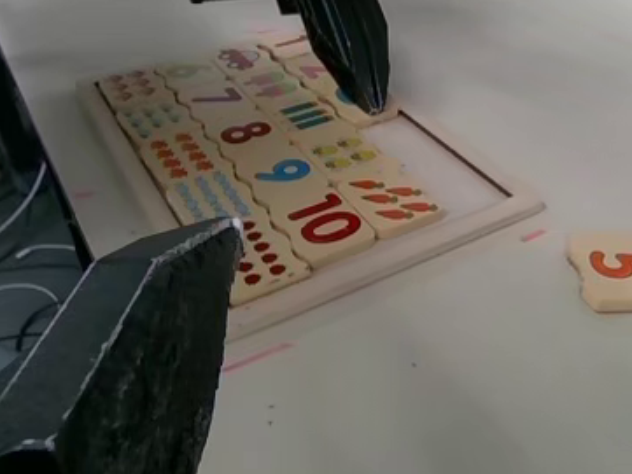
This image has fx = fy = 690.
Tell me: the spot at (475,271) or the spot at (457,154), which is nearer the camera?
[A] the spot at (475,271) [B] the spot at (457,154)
[A]
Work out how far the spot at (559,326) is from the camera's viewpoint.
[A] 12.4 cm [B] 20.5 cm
[B]
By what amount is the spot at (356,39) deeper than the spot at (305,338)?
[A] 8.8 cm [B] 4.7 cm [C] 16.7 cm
[A]
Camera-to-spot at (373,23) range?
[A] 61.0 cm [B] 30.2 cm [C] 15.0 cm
[B]
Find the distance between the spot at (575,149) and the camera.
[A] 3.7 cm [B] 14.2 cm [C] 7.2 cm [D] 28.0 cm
[D]
